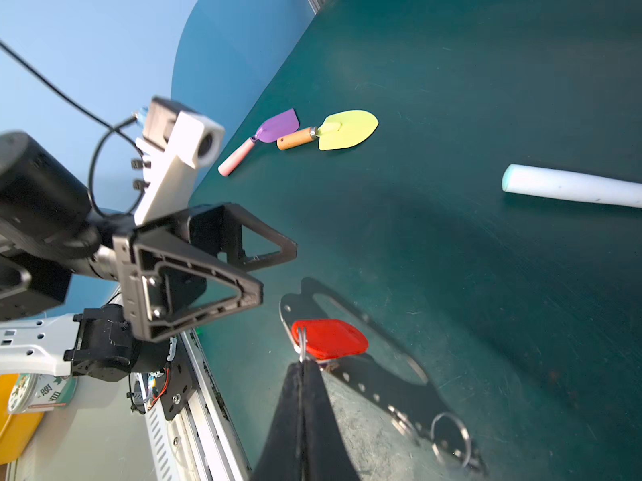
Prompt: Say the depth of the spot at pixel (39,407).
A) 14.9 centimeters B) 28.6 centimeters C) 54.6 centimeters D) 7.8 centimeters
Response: C

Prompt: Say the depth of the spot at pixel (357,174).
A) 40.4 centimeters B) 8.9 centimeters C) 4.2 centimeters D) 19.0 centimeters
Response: A

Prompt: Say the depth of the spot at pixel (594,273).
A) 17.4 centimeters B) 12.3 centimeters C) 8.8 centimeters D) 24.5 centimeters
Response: D

